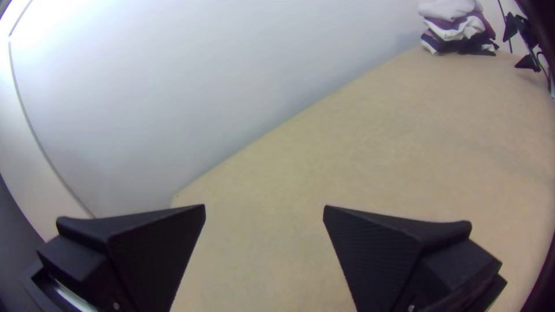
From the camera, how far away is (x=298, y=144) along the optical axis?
0.438m

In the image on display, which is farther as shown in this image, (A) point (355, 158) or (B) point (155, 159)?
(B) point (155, 159)

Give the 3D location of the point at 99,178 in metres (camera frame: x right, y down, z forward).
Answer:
(-0.570, 0.066, 0.520)

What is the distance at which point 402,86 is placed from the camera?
0.390m

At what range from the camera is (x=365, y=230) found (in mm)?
67

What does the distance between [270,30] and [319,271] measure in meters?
0.607

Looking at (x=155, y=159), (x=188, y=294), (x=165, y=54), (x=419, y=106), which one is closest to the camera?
(x=188, y=294)

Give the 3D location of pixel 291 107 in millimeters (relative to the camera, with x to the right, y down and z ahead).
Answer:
(87, -164, 609)

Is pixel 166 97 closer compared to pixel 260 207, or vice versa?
pixel 260 207

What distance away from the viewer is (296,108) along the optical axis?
24.20 inches

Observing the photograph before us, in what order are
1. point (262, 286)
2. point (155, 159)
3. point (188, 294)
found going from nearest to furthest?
point (262, 286), point (188, 294), point (155, 159)

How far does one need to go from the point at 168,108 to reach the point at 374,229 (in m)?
0.582

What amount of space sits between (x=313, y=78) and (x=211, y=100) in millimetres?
328

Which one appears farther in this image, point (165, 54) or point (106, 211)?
point (106, 211)

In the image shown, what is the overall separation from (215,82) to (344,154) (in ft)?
1.325

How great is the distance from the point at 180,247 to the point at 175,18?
61.2 centimetres

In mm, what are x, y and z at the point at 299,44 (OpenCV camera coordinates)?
(114, -364, 545)

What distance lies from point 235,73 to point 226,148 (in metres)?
0.227

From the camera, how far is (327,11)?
52.0 centimetres

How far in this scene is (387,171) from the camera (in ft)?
0.786

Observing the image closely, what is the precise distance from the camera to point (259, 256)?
0.245m

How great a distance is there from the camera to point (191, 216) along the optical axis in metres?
0.089

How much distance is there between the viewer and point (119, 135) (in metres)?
0.501
